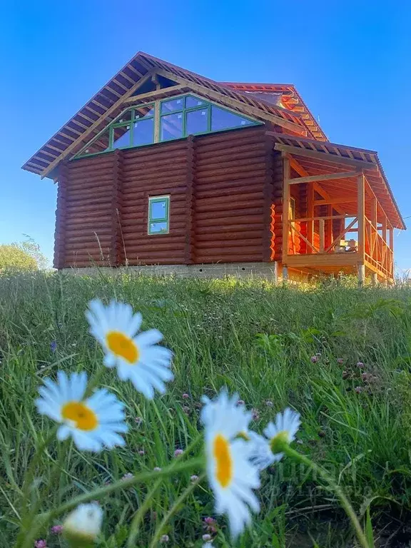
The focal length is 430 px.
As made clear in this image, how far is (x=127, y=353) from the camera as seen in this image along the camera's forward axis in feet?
1.46

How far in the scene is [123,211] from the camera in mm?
14883

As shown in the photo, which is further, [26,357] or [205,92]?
[205,92]

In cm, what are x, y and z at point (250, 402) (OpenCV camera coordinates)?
(19, 56, 189)

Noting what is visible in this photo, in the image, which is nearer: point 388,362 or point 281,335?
point 388,362

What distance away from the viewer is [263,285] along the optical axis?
6.35m

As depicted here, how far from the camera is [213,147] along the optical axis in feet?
44.1

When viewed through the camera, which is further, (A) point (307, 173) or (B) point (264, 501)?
(A) point (307, 173)

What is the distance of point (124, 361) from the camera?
0.43 m

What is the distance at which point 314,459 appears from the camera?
51.9 inches

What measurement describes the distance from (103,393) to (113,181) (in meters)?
15.1

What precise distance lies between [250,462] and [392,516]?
39.9 inches

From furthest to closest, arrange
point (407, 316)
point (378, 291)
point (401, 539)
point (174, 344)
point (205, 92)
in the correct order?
1. point (205, 92)
2. point (378, 291)
3. point (407, 316)
4. point (174, 344)
5. point (401, 539)

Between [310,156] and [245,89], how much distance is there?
826 centimetres

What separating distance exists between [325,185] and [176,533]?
1407 centimetres

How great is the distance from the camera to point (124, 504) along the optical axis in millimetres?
1164

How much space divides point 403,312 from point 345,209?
1508 cm

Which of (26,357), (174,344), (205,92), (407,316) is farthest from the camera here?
(205,92)

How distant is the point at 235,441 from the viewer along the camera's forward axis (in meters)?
0.43

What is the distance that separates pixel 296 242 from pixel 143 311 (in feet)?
34.6

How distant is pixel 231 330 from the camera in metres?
3.18

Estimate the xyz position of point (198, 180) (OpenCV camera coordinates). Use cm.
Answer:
(-21, -291, 1360)

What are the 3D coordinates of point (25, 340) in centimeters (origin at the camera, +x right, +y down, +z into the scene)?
(-108, 40, 261)
